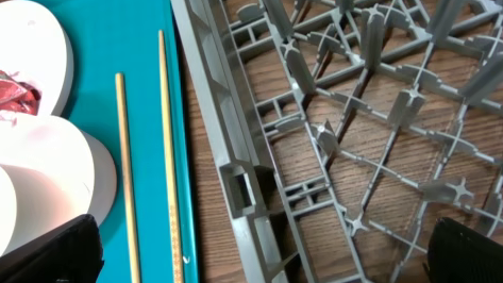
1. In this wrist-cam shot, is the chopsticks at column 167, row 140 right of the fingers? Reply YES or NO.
NO
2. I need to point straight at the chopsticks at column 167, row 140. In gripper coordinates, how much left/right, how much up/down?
left 0.086 meters, down 0.082 meters
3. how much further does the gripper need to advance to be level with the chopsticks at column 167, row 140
0.194 meters
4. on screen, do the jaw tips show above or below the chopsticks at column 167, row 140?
below
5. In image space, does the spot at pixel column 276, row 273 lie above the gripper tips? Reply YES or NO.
NO
